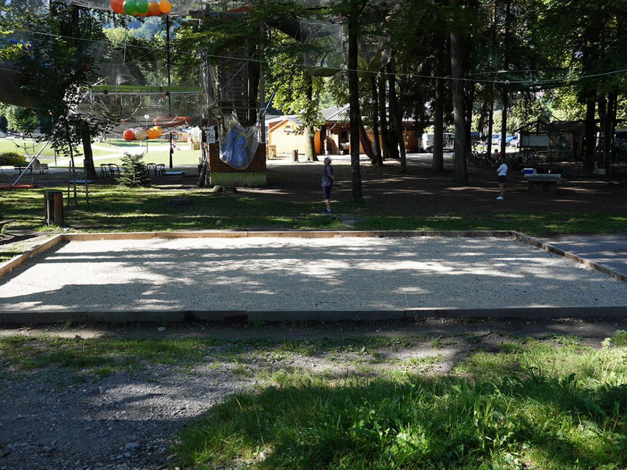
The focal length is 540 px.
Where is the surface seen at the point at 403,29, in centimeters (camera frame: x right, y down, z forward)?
(304, -698, 1838)

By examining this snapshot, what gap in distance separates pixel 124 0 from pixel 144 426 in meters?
15.7

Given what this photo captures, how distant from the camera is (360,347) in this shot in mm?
6276

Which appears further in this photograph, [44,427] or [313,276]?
[313,276]

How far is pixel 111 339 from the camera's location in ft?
21.2

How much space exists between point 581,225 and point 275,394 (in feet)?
39.9

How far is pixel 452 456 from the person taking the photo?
3.51 m

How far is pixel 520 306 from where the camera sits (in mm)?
7413

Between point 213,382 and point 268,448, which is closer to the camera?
point 268,448

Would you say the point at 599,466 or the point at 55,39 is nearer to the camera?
the point at 599,466

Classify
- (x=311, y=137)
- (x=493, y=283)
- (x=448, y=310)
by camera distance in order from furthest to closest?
(x=311, y=137), (x=493, y=283), (x=448, y=310)

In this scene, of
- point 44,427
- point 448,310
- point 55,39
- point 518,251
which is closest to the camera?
point 44,427

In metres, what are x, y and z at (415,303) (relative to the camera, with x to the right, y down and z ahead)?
(1.44, 0.97, 7.66)

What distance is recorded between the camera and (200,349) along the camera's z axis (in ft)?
20.2

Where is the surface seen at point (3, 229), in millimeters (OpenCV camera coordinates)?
(-7520, -134, 13029)

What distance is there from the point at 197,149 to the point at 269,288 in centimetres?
5422

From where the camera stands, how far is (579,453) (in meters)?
3.46

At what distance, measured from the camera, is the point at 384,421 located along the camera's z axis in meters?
3.70

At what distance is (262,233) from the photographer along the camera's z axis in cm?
1296

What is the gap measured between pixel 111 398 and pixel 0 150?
53365mm

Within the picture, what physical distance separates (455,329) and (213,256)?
5.54 meters

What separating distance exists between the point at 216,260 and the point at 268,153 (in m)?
38.8

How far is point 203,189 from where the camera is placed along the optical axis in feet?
73.3
